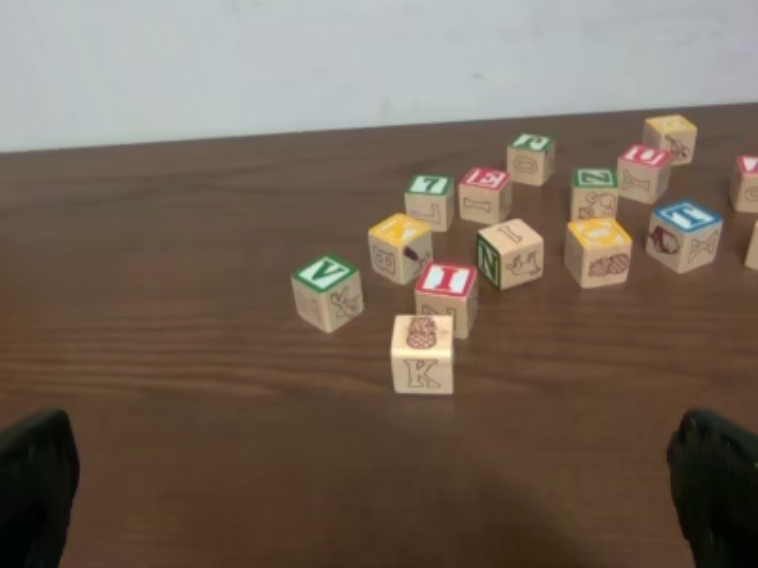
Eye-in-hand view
Operator: is the block @ (420, 331) thinner than 60 millimetres across
Robot: Yes.
